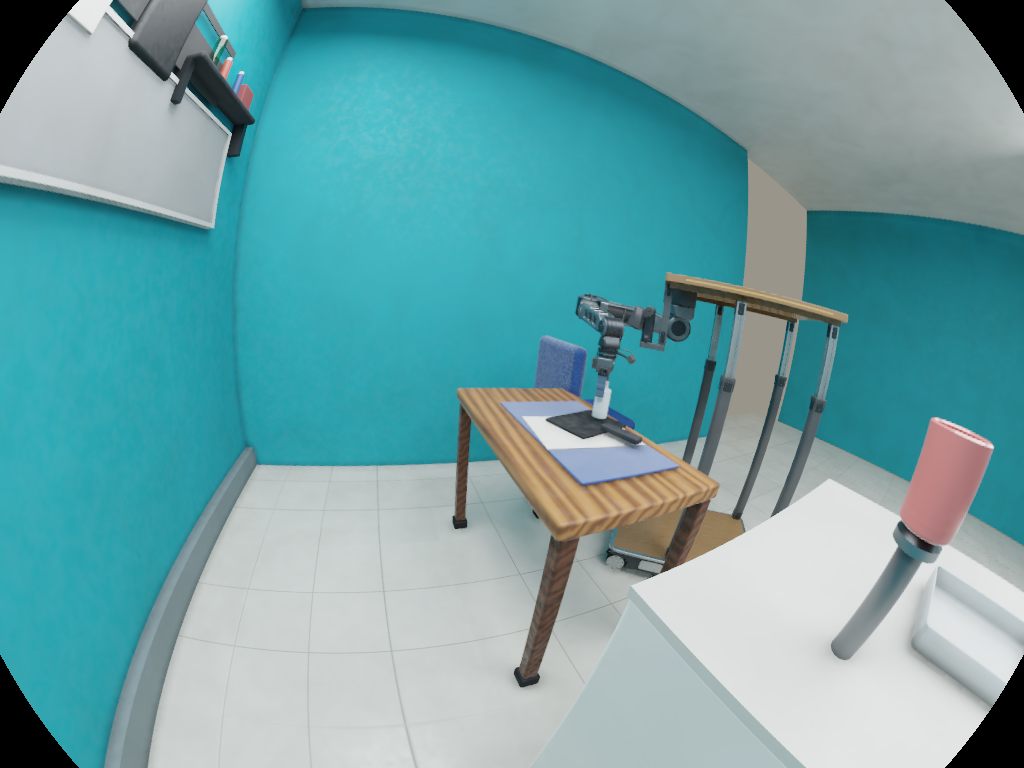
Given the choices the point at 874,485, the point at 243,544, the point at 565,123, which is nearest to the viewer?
the point at 243,544

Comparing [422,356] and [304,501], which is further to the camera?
[422,356]

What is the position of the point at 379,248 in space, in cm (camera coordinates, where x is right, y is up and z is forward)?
(-76.8, 78.5, 182.1)

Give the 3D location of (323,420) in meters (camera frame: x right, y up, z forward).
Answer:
(-1.183, -0.229, 1.966)

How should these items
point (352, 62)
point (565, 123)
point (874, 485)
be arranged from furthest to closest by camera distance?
point (874, 485) → point (565, 123) → point (352, 62)

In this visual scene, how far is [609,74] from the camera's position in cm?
191.4

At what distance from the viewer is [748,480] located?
156.2 cm

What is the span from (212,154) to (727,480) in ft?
12.685

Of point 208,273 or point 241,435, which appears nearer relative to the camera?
point 208,273

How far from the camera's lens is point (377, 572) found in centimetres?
127.8

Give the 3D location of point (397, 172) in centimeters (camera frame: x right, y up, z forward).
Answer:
(-67.4, 124.5, 171.9)

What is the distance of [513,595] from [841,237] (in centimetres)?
557.3

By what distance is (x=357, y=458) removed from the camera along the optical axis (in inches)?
83.01

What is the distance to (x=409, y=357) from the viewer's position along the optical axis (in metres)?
2.063

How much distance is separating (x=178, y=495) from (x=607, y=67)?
3.812 m

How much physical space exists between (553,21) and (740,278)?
289.4 cm

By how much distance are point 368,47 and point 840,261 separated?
18.508 ft

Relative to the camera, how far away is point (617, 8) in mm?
1203

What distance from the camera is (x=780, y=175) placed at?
9.124 feet

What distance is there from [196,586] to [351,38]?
3.121 meters

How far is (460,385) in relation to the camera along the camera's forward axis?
2228 mm

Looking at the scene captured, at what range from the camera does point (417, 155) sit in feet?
5.658

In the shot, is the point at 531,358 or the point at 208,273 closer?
the point at 208,273
